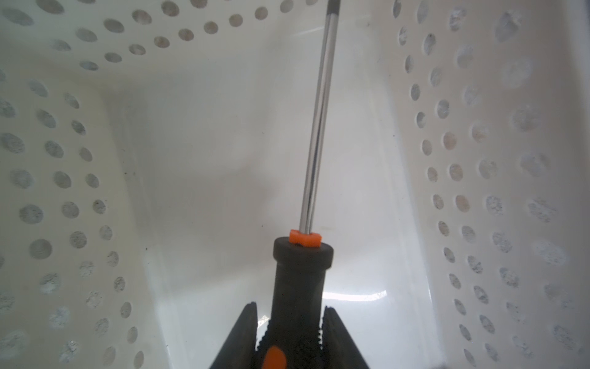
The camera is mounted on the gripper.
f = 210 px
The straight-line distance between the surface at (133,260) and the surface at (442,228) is 19 centimeters.
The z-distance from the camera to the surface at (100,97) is 13 centimeters.
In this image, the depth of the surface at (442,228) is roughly 12 centimeters.
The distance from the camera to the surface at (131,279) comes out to 13 centimeters.
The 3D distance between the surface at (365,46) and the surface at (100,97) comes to 17 centimeters.
